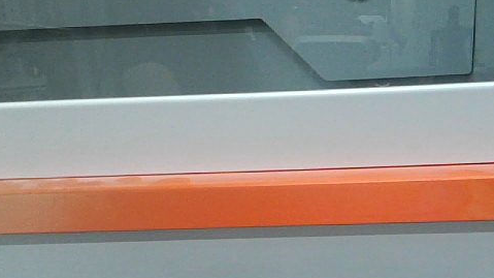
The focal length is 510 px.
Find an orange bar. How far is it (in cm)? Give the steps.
Location: (320, 194)
Edge pixels: (318, 169), (320, 224)
Apparent size = √((320 - 318)² + (224 - 169)²) = 55 px
Actual size ≈ 2.7 cm
Depth = focal length × actual size / apparent size = 510 × 2.7 / 55 = 25.0 cm
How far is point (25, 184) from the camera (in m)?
0.25
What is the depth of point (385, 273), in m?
0.25
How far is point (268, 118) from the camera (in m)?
0.24
